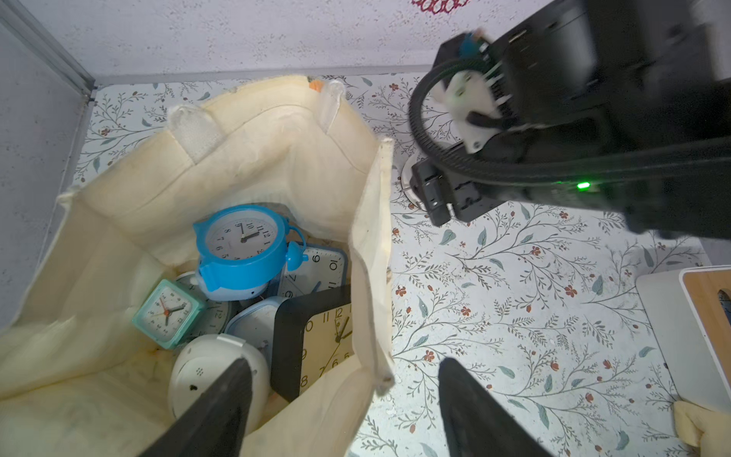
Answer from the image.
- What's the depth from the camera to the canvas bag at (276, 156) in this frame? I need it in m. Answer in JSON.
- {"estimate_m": 0.252}
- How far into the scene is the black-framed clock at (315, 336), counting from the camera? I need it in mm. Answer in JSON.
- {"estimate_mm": 266}
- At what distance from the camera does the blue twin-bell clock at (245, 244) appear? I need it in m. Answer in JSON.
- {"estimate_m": 0.294}
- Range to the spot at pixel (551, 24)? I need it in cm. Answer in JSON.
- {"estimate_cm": 12.7}
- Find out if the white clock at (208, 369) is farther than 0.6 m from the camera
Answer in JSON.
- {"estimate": false}
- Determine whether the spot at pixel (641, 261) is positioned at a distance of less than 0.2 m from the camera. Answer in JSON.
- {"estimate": false}
